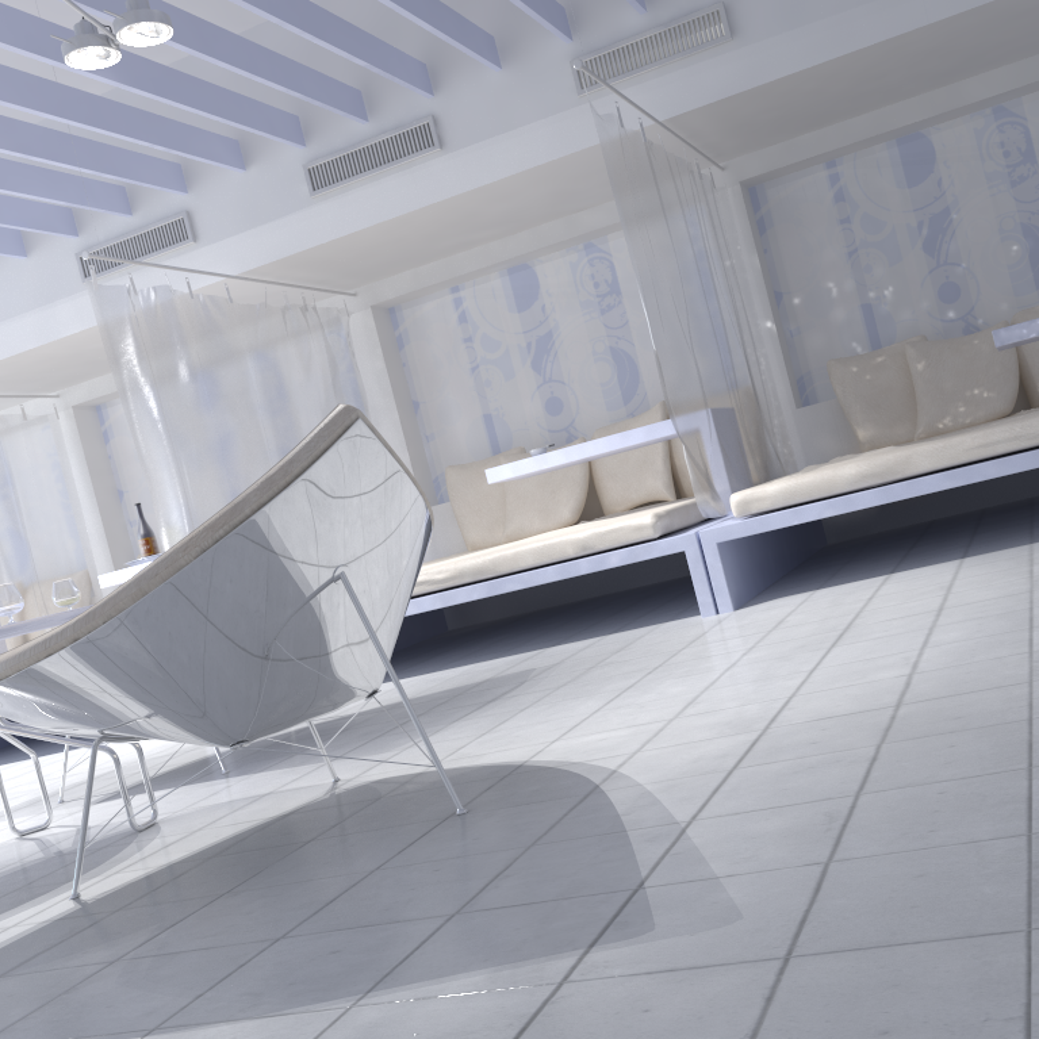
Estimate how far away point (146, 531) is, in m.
6.13
